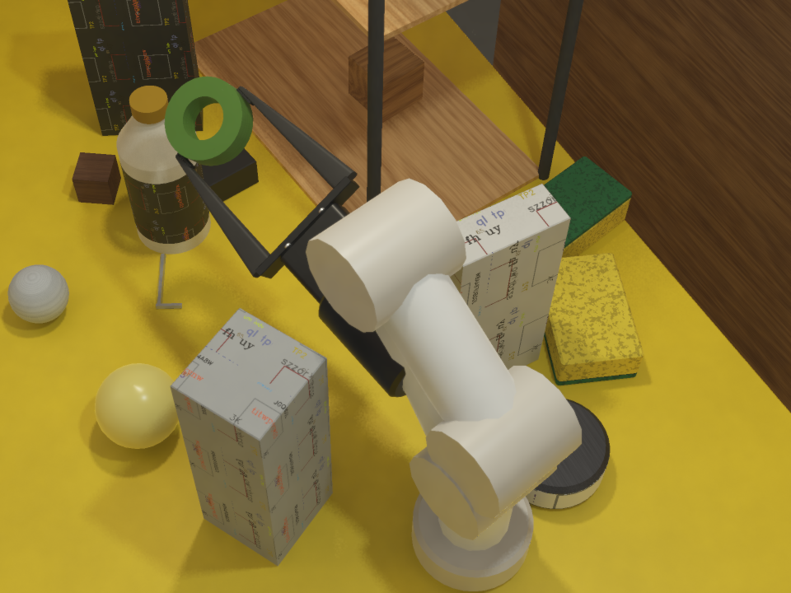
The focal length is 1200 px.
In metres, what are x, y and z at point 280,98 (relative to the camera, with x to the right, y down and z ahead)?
(-0.112, -0.193, 1.173)

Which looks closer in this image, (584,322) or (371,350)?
(371,350)

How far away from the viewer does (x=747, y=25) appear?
1.269 m

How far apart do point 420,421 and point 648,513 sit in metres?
0.243

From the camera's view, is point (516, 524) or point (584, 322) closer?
point (516, 524)

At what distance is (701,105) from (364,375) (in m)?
0.622

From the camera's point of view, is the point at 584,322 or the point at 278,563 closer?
the point at 278,563

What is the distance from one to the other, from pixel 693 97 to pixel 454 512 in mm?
773

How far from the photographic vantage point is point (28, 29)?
1.227 meters

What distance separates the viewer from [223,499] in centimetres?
86.2

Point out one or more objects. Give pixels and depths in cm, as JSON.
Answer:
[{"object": "bottle", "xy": [159, 179], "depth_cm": 98.4}, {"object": "ball", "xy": [136, 406], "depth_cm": 90.8}]

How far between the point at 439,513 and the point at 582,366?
0.212 m

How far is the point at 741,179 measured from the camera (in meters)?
1.387

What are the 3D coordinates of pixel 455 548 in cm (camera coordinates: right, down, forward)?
(4.4, 18.4, 87.8)

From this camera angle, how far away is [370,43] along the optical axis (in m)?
0.834

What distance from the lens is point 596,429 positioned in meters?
0.937

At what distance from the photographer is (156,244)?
105.9cm

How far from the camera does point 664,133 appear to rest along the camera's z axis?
1.490 m
